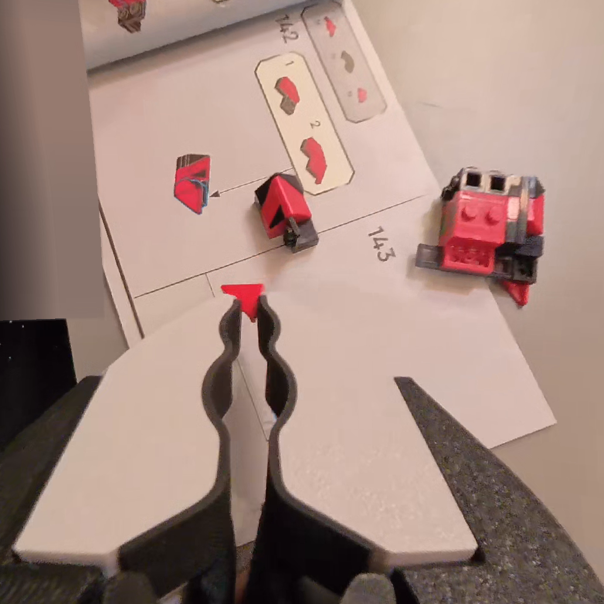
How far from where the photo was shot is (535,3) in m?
0.209

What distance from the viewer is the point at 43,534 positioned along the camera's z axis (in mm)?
61

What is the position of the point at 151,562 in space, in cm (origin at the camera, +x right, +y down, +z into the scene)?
(-2.1, 3.6, 6.2)

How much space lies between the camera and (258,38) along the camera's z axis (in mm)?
193

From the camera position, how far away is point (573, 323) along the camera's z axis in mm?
175

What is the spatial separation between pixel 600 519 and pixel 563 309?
0.070 m

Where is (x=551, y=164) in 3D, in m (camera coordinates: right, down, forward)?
(0.092, -0.051, 0.191)

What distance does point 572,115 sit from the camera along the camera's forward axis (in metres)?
0.197

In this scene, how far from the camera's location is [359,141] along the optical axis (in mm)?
187

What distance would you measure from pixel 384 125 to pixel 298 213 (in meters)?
0.056

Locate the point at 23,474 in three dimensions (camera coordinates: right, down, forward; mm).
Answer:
(-44, 27, 69)

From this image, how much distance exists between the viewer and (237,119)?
0.605 ft

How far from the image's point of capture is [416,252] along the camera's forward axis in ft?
0.581

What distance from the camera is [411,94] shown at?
195 millimetres
